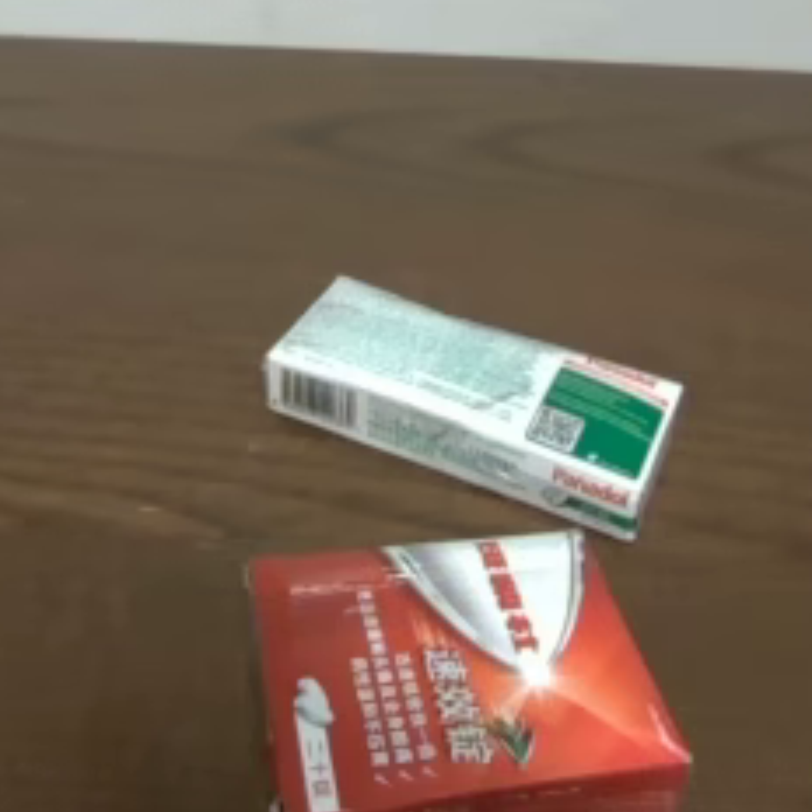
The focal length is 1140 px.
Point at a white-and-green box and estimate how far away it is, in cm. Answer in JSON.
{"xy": [474, 400], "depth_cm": 33.4}
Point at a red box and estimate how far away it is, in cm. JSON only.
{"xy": [460, 708], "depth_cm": 23.9}
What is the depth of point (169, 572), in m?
0.31
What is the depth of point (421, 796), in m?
0.22
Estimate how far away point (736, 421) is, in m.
0.37
